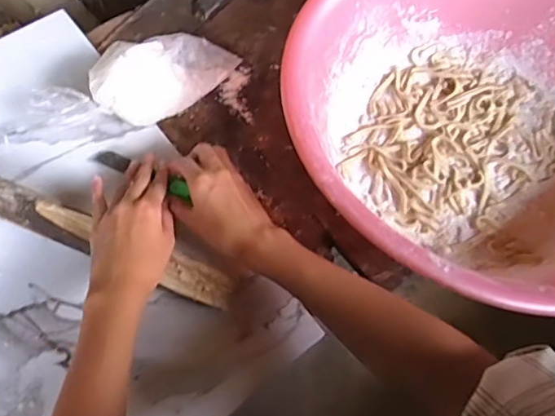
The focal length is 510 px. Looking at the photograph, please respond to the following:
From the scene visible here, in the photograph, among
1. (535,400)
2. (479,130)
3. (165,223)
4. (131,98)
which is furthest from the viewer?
(479,130)

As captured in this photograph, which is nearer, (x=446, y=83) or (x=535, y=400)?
(x=535, y=400)

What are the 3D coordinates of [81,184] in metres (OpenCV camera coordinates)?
(-0.201, -0.025, 0.528)

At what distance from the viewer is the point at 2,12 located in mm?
1088

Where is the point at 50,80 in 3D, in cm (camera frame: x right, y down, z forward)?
(-25.9, -14.6, 58.2)

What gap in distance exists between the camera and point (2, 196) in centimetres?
48.5

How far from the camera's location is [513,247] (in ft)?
1.76

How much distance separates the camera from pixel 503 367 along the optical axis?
1.087ft

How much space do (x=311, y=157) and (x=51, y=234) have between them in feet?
0.84

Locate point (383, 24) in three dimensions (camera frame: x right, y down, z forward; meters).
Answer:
(0.125, -0.217, 0.598)

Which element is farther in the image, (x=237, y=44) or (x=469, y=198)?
(x=237, y=44)

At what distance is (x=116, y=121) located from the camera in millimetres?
568

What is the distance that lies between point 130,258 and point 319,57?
0.891ft

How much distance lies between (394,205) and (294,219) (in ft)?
0.35

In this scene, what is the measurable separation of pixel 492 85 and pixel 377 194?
0.709 ft

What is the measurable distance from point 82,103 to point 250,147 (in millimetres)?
181

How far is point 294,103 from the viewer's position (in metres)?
0.46

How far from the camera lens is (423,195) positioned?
54.9cm

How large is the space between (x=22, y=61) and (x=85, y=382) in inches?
15.90

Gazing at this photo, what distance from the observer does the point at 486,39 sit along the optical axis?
0.63 meters

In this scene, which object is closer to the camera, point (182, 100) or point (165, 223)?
point (165, 223)

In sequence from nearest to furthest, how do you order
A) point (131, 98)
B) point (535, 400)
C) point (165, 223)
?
1. point (535, 400)
2. point (165, 223)
3. point (131, 98)

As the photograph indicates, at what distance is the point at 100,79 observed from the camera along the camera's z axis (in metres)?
0.51
